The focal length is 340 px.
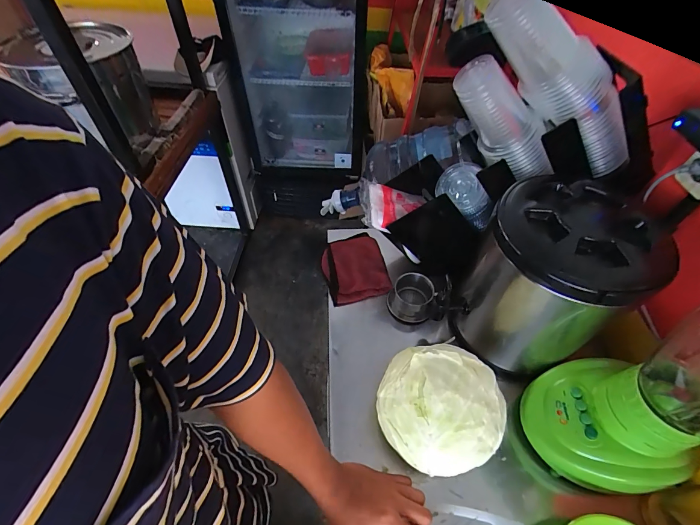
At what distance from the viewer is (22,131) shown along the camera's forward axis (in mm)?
156

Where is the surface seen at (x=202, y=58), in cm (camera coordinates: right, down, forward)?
(-51.1, -71.0, 116.9)

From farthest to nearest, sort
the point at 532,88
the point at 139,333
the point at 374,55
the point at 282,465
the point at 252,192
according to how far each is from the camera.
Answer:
the point at 252,192, the point at 374,55, the point at 532,88, the point at 282,465, the point at 139,333

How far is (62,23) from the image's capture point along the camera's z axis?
637 millimetres

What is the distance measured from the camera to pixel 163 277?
0.752 ft

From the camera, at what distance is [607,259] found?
42.6cm

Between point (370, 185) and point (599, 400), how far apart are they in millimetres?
495

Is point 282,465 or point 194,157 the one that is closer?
point 282,465

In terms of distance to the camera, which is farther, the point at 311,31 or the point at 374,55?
the point at 311,31

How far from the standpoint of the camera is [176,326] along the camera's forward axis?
24.2cm

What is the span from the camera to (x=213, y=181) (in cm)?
154.8

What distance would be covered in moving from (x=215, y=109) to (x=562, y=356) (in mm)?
1375

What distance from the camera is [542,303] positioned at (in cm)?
48.7

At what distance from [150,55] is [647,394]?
1534 millimetres

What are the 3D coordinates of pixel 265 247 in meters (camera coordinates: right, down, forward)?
(-0.432, -0.079, 1.732)

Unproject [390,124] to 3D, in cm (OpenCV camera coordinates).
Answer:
(13.4, -46.2, 112.6)

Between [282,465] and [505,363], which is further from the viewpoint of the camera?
[505,363]

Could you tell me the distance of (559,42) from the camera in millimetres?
419

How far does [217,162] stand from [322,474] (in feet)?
4.504

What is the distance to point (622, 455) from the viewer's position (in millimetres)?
439

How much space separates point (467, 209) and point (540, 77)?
217mm

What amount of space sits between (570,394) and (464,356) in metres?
0.166

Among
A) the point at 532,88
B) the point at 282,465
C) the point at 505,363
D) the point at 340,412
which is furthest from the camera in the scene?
the point at 340,412
